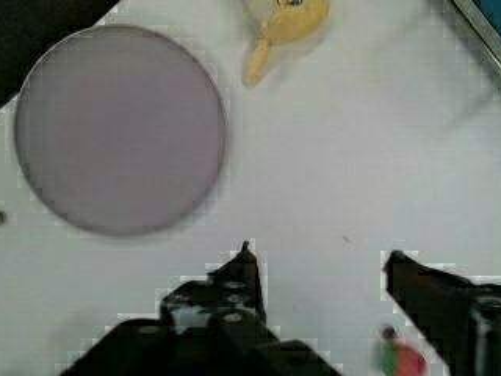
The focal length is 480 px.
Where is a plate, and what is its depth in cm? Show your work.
Pixel: (119, 130)
Endpoints: (120, 24), (120, 234)
Apparent size = 234 - 24 = 210 px
Real size: about 24.0 cm
Distance from the camera = focal length * real size / apparent size = 480 * 24.0 / 210 = 54.9 cm
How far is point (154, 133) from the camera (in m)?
0.555
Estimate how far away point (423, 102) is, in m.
0.590
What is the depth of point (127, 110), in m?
0.551
